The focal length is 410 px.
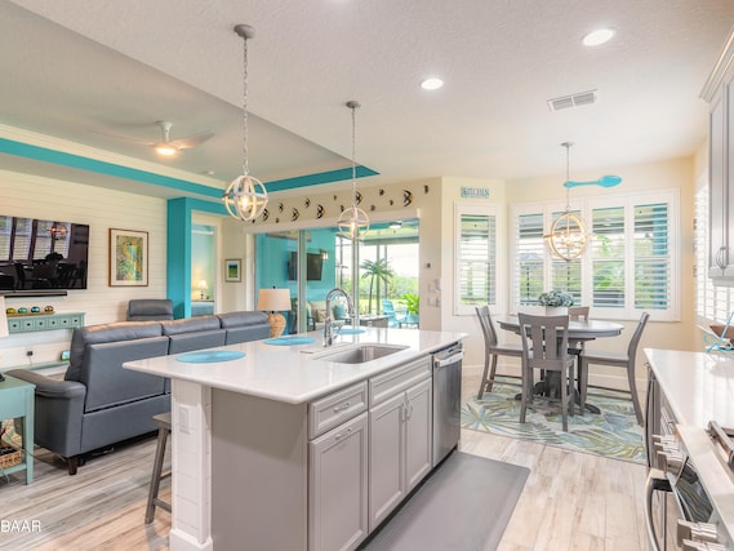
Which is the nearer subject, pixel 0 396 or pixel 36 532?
pixel 36 532

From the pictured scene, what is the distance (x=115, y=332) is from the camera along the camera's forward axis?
299 cm

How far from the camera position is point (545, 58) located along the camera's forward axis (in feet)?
9.20

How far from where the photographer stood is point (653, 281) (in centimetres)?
525

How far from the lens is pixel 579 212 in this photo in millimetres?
5645

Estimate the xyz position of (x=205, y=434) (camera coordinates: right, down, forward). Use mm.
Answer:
(-793, 779, 1999)

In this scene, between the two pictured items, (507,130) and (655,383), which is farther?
(507,130)

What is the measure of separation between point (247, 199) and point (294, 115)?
144cm

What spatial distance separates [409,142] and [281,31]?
7.44 ft

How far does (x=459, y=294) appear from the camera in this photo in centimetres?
597

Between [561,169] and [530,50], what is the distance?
10.7 feet

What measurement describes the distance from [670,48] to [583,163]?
106 inches

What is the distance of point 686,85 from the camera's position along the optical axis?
3.23 m

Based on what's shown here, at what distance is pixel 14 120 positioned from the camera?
171 inches

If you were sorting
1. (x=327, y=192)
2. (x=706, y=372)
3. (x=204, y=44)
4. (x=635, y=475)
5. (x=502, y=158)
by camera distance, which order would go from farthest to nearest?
(x=327, y=192)
(x=502, y=158)
(x=635, y=475)
(x=204, y=44)
(x=706, y=372)

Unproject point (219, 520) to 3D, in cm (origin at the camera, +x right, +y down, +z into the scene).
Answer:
(-71, 118, 197)

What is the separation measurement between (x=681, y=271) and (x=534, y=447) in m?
3.17

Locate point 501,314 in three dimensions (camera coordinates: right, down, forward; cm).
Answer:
(194, 56, 609)

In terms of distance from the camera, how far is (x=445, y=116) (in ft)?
12.5

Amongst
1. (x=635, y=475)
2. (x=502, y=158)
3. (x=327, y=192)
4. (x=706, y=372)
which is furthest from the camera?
(x=327, y=192)

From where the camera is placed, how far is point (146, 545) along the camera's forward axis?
2.13 m

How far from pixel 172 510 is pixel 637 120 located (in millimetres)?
4747

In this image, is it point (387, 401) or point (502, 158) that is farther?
point (502, 158)
